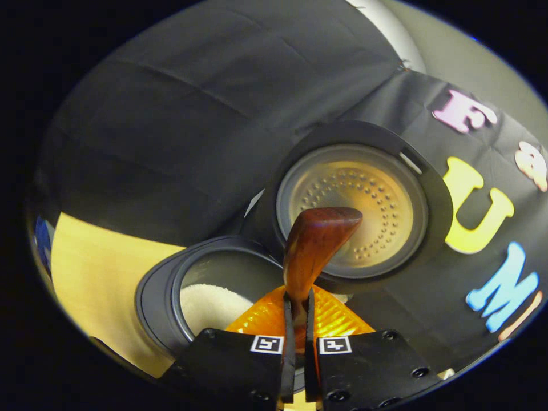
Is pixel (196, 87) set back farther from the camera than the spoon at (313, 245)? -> Yes
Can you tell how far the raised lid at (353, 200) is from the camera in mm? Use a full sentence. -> The picture puts the raised lid at (353, 200) at a depth of 205 mm.
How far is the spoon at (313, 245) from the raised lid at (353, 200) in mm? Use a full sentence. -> The distance of the spoon at (313, 245) from the raised lid at (353, 200) is about 150 mm.
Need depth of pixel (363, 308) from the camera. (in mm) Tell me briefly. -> The scene depth at pixel (363, 308) is 543 mm.
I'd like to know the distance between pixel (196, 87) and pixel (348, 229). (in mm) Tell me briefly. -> The distance separating pixel (196, 87) and pixel (348, 229) is roughly 926 mm.
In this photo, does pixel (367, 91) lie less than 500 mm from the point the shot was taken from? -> No
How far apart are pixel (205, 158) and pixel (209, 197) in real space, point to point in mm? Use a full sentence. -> The actual distance between pixel (205, 158) and pixel (209, 197) is close to 220 mm.
